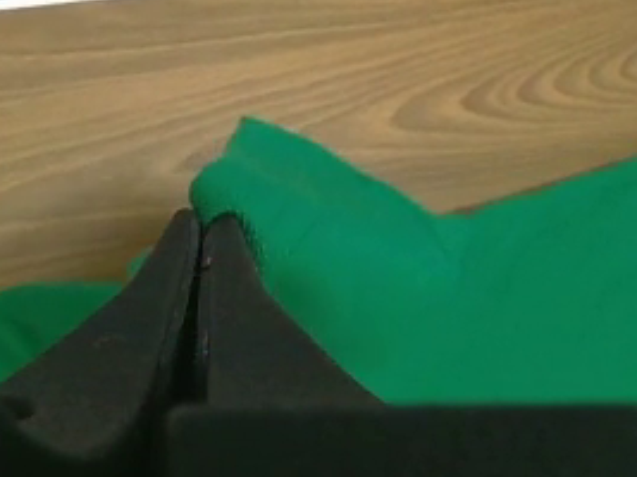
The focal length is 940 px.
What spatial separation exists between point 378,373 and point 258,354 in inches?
9.89

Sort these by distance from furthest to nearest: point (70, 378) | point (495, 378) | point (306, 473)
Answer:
1. point (495, 378)
2. point (70, 378)
3. point (306, 473)

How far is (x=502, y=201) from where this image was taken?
386 mm

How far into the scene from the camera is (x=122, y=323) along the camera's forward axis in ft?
0.32

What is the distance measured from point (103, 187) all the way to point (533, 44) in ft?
0.67

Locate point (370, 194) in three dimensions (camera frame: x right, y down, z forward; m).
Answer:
(0.019, -0.017, 0.356)

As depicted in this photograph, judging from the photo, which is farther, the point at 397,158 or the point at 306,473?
the point at 397,158

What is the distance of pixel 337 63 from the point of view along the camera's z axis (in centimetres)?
36.3

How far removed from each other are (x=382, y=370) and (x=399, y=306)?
24 mm

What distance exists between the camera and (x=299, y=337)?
0.317 feet

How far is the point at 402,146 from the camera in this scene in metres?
0.37

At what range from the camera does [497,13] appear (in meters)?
0.40

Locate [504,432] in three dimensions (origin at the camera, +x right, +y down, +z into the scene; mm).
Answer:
(7, 7, 35)

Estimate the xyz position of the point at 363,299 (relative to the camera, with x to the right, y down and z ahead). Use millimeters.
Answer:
(15, 21, 340)

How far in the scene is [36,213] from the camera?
300mm

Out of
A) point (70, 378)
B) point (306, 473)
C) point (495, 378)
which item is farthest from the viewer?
point (495, 378)

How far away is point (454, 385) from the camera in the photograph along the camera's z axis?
34.9 centimetres

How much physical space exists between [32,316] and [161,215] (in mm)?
56

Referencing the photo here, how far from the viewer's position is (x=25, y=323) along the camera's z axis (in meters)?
0.29

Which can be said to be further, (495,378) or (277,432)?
(495,378)

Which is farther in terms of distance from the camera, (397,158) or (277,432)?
(397,158)

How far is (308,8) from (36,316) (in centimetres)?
15.9

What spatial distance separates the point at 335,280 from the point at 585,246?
116 millimetres
